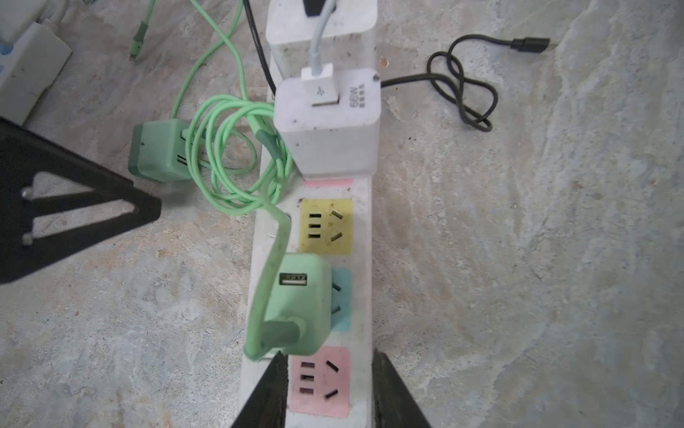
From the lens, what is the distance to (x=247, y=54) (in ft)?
0.770

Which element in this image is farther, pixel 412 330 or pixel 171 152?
pixel 171 152

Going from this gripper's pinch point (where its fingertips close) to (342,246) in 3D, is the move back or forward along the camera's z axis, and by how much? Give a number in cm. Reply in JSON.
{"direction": "forward", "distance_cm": 5.6}

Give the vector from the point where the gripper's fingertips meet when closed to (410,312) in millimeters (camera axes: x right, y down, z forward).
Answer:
(54, 5, 72)

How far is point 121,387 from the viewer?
0.188 meters

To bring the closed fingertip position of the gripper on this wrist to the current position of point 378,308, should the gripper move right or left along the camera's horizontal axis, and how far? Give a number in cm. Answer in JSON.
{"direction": "right", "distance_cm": 3.3}

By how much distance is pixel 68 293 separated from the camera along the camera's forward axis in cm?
21.3

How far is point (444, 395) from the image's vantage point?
154 millimetres

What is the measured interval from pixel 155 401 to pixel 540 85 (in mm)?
371

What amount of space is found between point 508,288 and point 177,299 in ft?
0.811

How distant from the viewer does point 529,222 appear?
0.167m

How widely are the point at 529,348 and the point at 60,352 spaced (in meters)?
0.361

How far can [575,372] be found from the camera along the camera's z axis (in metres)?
0.147

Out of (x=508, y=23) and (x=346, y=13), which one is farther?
(x=508, y=23)

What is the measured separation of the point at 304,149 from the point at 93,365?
241mm

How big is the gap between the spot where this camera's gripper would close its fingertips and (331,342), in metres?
0.047

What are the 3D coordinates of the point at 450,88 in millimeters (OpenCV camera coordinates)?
(97, -105, 196)

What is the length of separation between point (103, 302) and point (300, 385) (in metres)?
0.192

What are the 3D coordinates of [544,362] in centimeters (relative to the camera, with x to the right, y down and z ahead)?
(13.4, 7.9, 15.0)

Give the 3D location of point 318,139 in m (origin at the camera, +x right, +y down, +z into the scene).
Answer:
(-0.006, -0.040, 0.118)

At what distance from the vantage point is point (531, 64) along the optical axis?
0.622 feet

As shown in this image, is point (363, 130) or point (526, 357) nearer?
point (363, 130)

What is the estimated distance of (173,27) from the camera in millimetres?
258

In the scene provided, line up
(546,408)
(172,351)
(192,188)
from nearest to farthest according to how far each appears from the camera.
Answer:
(546,408), (172,351), (192,188)

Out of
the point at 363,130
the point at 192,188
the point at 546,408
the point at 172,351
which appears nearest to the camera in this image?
the point at 363,130

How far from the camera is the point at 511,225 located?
169mm
